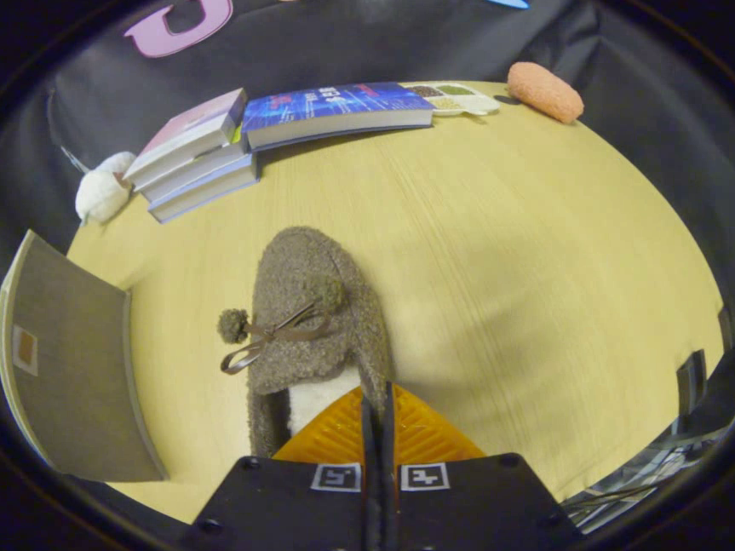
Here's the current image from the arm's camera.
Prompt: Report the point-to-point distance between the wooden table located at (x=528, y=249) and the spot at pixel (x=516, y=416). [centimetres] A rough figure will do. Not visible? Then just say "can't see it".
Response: Best guess: 16 centimetres.

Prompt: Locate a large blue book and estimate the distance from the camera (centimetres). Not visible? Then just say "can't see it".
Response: (x=335, y=108), 31 centimetres

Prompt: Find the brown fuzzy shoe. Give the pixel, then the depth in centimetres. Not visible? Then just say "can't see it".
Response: (x=307, y=308), 15 centimetres

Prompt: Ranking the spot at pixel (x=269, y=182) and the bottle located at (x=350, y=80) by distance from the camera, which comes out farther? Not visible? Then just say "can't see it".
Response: can't see it

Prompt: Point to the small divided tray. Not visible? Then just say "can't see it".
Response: (x=456, y=97)

